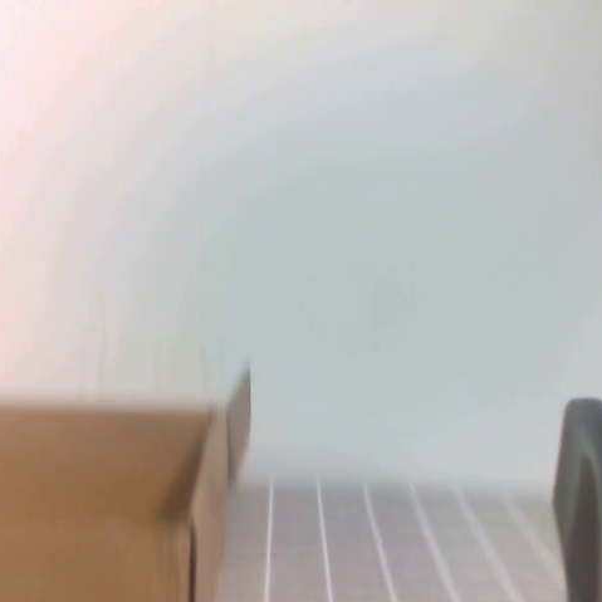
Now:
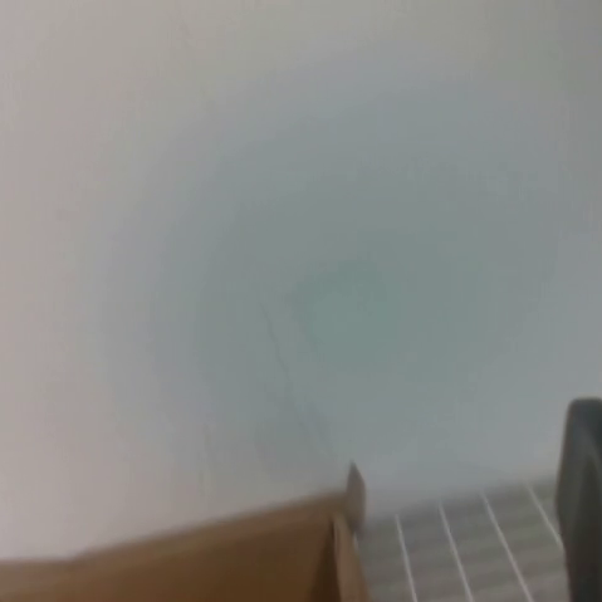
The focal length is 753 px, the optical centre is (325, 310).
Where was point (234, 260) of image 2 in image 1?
[183, 124]
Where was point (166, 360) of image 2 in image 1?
[81, 206]
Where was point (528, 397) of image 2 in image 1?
[427, 362]
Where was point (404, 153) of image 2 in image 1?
[377, 73]
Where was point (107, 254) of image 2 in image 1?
[59, 75]
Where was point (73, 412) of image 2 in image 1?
out of view
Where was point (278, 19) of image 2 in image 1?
out of view
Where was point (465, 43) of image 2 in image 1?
out of view
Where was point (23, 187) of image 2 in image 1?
out of view
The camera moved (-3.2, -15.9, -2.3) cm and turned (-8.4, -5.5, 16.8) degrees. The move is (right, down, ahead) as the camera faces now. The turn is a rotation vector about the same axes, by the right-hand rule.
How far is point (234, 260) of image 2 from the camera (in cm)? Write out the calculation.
In image 1: (183, 124)
Lens distortion: small
Without the rotation = (183, 124) rotated by (8.4, 5.5, -16.8) degrees = (186, 48)
Parallax in y = 48 - 260 = -212 px
Pixels from centre = 48 - 310 = -262 px
Depth = (focal length * move down - pixels from centre * move ahead) / parallax = (753 * (-15.9) - (-262) * (-2.3)) / (-212) = (-11972.7 - 602.6) / (-212) = -12575.3 / (-212) = 59.3 cm
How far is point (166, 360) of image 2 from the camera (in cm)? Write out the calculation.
In image 1: (81, 206)
Lens distortion: small
Without the rotation = (81, 206) rotated by (8.4, 5.5, -16.8) degrees = (118, 162)
Parallax in y = 162 - 360 = -198 px
Pixels from centre = 162 - 310 = -148 px
Depth = (focal length * move down - pixels from centre * move ahead) / parallax = (753 * (-15.9) - (-148) * (-2.3)) / (-198) = (-11972.7 - 340.4) / (-198) = -12313.1 / (-198) = 62.2 cm
